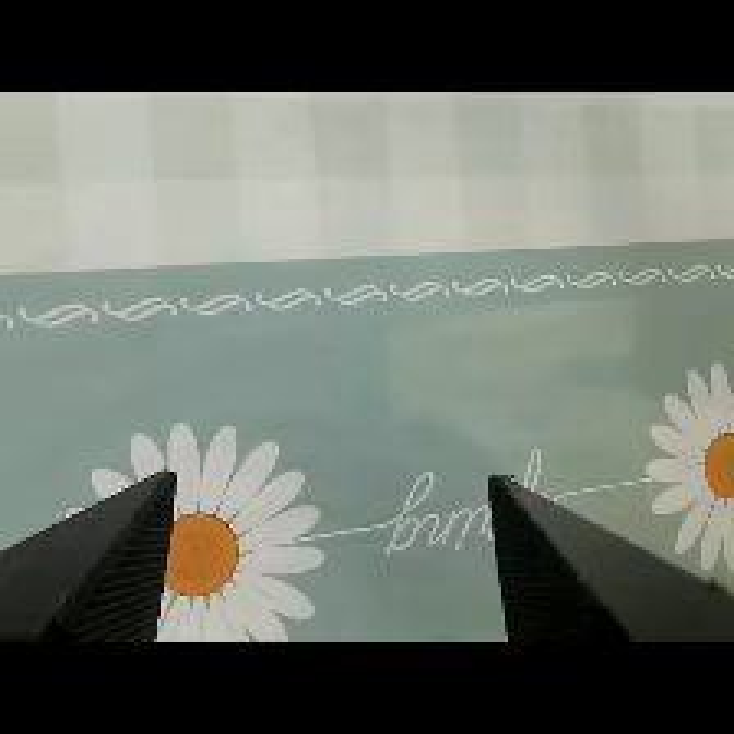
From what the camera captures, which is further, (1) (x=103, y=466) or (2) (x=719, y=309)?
(2) (x=719, y=309)

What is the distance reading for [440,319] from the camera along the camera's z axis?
0.40m

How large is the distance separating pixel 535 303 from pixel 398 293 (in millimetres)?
81

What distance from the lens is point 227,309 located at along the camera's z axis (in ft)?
1.20

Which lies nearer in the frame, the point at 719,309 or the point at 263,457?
the point at 263,457

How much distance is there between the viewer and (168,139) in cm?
35.8

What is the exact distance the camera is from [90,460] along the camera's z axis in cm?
34.2

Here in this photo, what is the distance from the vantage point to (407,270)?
39.8 centimetres

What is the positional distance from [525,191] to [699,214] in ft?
0.39

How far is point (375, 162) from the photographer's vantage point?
0.39 metres

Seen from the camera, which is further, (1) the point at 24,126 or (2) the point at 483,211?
(2) the point at 483,211

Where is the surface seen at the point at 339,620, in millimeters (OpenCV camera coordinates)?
(-1, 116, 379)

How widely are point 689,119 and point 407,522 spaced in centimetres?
29.1

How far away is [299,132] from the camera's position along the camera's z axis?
38.0cm

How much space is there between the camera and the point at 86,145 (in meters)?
0.35

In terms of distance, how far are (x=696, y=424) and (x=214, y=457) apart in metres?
0.28

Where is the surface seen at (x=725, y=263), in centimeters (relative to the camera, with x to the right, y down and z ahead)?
(22.9, -6.9, 46.9)

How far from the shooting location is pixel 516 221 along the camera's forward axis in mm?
420

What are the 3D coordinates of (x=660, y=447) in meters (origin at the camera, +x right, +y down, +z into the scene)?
(0.181, 0.038, 0.447)

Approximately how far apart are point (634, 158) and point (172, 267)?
27.0 centimetres

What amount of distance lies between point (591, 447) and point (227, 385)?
204mm
